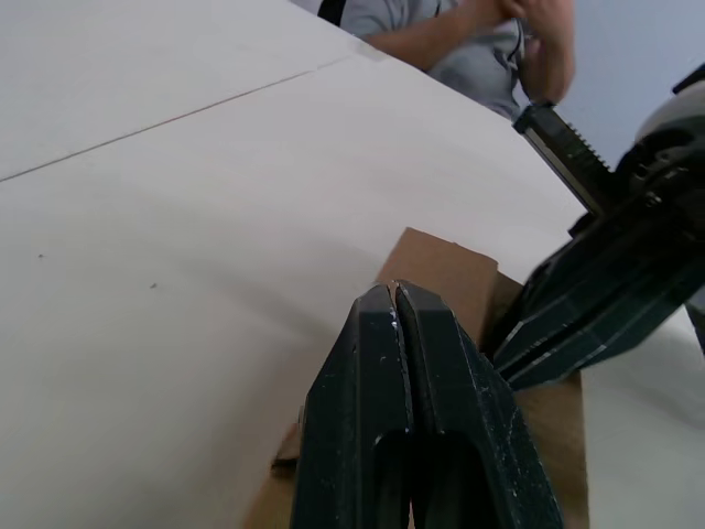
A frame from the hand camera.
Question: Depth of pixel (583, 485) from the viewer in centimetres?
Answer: The depth is 9.2 cm.

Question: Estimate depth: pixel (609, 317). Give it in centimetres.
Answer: Close to 10.2 cm.

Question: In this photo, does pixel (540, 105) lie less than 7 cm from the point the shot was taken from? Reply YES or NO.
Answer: NO

